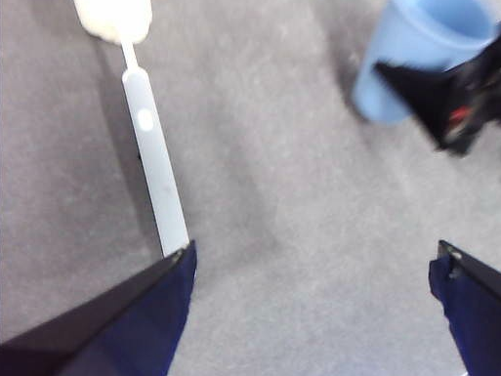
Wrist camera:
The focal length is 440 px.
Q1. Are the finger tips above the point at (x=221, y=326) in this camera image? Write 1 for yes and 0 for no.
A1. 1

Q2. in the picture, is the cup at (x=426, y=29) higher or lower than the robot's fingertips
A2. higher

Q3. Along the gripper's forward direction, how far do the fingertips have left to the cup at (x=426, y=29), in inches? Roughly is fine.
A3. about 9 in

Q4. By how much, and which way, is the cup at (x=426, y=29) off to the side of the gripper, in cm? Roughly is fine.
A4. right: 8 cm

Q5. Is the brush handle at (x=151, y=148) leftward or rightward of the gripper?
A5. left

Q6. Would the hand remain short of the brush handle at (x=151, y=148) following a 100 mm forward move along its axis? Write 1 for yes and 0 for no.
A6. 1

